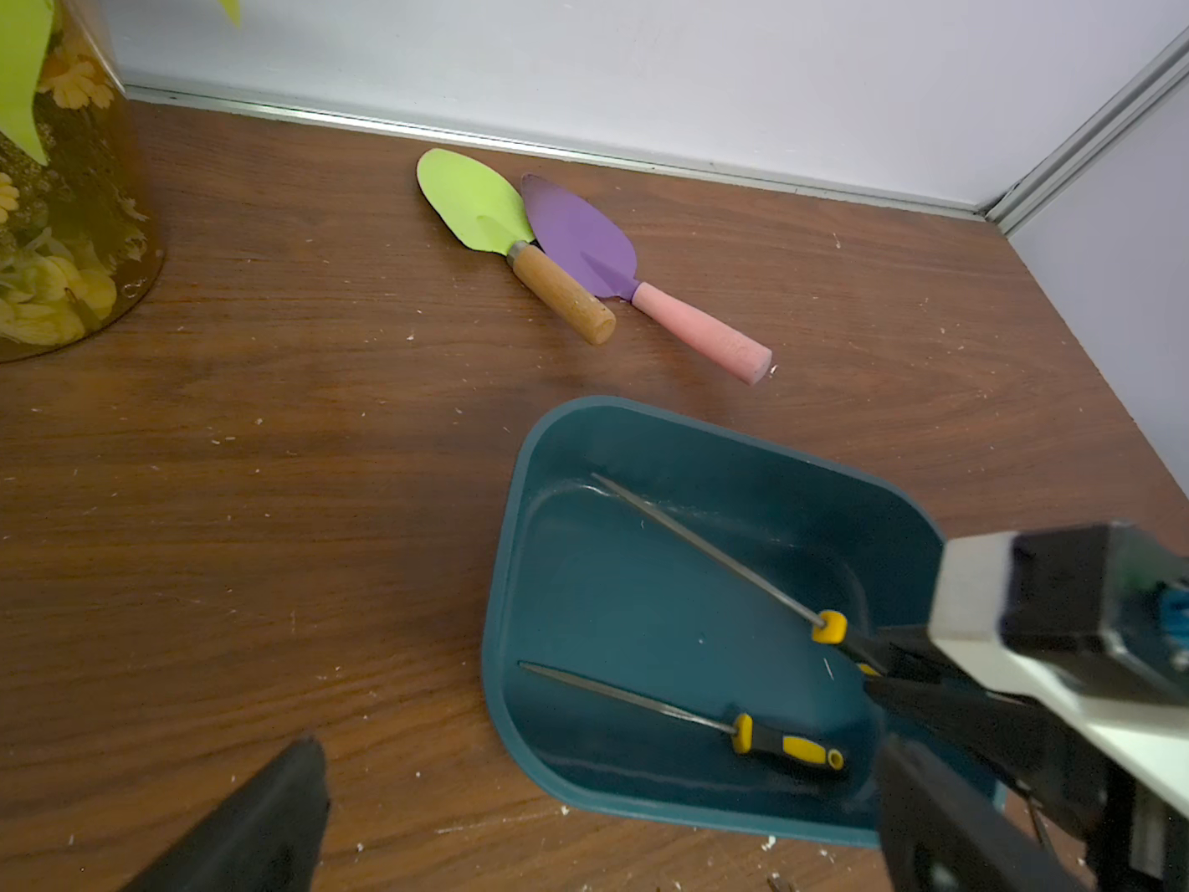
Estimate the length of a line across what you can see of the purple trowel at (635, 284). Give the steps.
Actual size ≈ 20.9 cm
Edge pixels: (521, 191), (755, 382)
Size in the image = √((755 − 521)² + (382 − 191)²) = 302 px
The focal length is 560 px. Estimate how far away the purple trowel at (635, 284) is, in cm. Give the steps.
Depth = focal length × actual size / size in the image = 560 × 20.9 / 302 = 38.8 cm
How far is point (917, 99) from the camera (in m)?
0.538
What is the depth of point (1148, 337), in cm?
58.3
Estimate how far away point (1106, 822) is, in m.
0.170
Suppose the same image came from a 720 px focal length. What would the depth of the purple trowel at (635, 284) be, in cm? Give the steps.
Depth = focal length × actual size / size in the image = 720 × 20.9 / 302 = 49.8 cm
